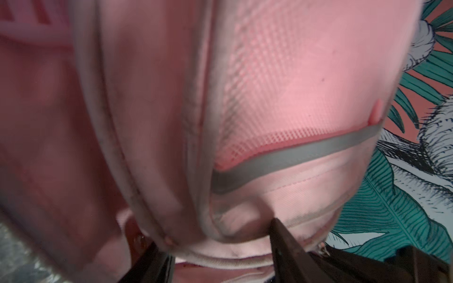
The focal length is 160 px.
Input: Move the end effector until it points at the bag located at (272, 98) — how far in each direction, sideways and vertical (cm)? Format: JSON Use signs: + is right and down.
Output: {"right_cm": 1.8, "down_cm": -7.4}
